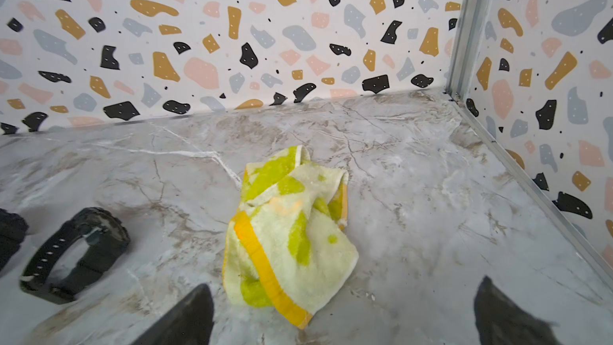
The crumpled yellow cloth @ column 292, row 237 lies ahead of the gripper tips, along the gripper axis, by 4 inches.
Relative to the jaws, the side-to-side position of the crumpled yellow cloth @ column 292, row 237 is 2 inches to the left.
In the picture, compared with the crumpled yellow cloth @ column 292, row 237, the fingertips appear lower.
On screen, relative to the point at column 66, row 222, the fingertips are lower.
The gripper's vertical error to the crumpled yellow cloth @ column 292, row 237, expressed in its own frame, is 3 inches down.
